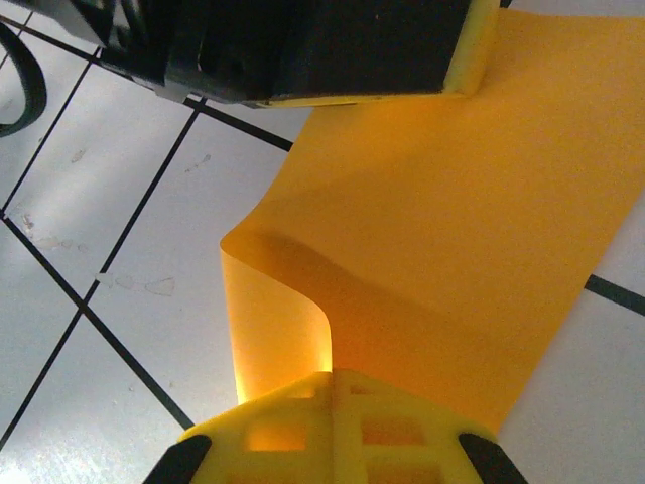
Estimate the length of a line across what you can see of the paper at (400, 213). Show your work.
Real size ≈ 10.6 cm
Edges: (259, 204), (617, 228)
Size in the image = √((617 − 259)² + (228 − 204)²) = 359 px
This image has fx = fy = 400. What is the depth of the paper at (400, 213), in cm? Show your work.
Distance from the camera = focal length × real size ÷ size in the image = 400 × 10.6 ÷ 359 = 11.8 cm
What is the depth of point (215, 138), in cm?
16.3
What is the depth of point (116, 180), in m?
0.184
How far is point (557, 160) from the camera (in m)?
0.105
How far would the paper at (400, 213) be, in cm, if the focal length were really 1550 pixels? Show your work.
Distance from the camera = focal length × real size ÷ size in the image = 1550 × 10.6 ÷ 359 = 45.8 cm
